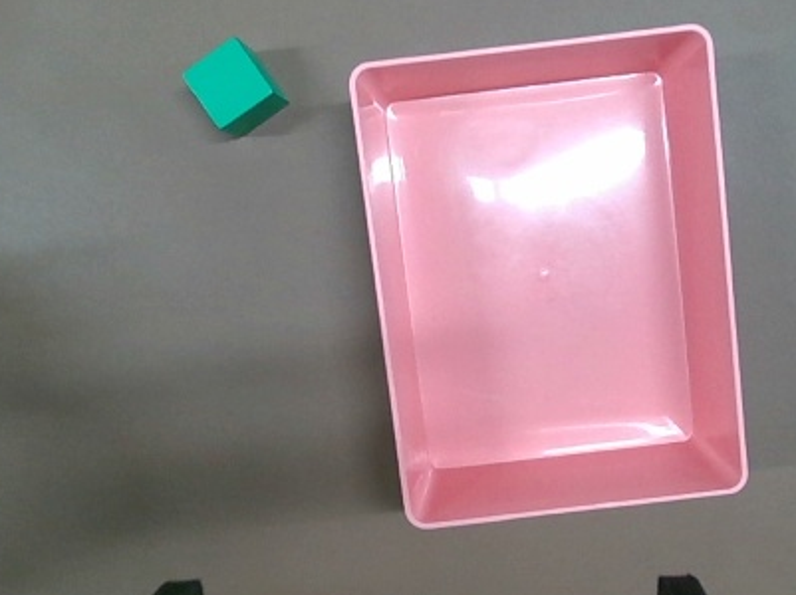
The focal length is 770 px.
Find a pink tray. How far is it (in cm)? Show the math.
Position in the image: (717, 248)
Edges: (528, 46), (582, 511)
Apparent size = sqrt((582 - 528)**2 + (511 - 46)**2) = 468 px
Real size ~ 32.5 cm
Depth = focal length * real size / apparent size = 770 * 32.5 / 468 = 53.5 cm
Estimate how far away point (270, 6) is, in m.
0.585
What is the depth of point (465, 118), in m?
0.594
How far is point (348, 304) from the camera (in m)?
0.613
